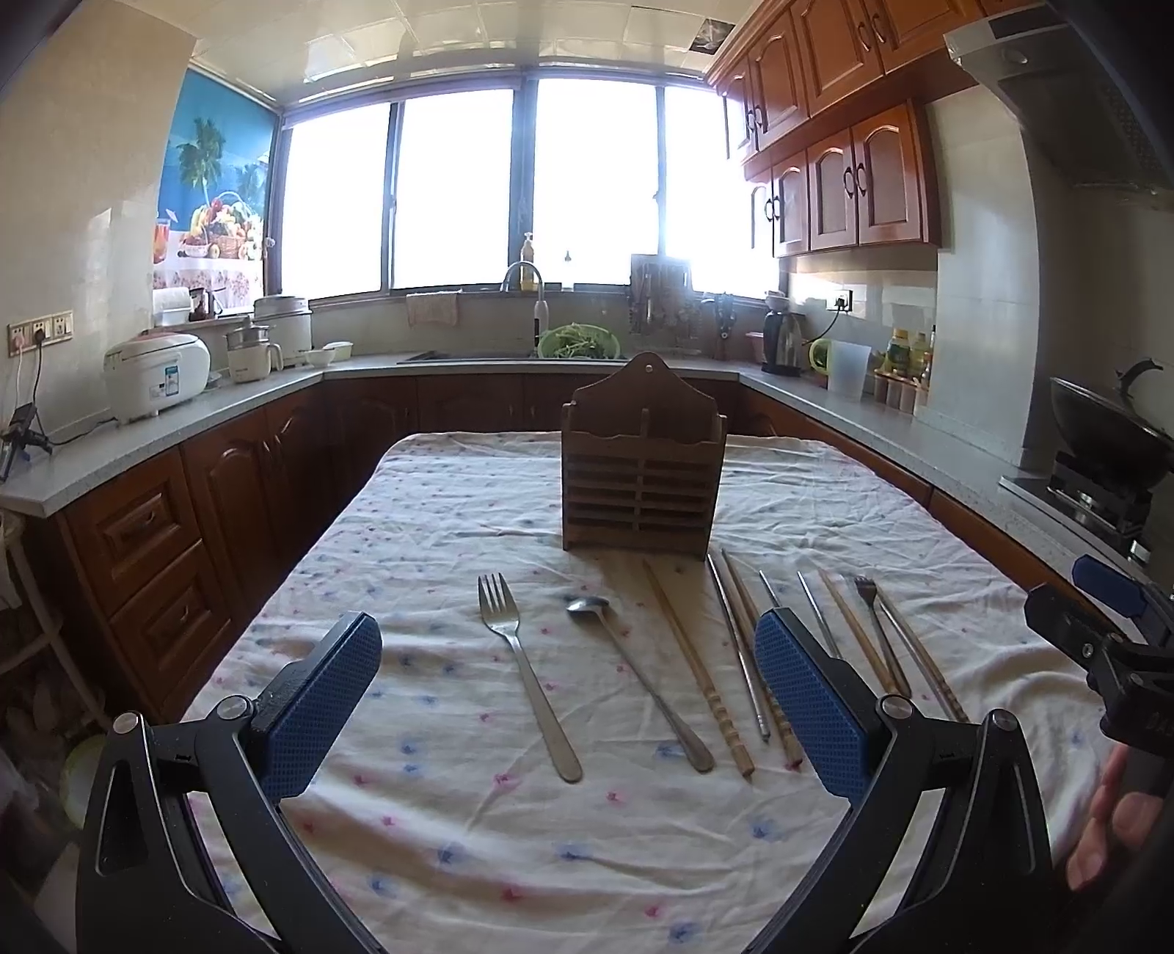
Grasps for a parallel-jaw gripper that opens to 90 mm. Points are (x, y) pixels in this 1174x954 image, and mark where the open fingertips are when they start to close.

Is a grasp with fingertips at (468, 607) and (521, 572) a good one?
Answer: No

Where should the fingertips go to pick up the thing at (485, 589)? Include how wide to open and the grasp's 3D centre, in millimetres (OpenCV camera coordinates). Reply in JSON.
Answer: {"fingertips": [[466, 595], [522, 591]], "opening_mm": 46, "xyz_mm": [-57, 90, 359]}

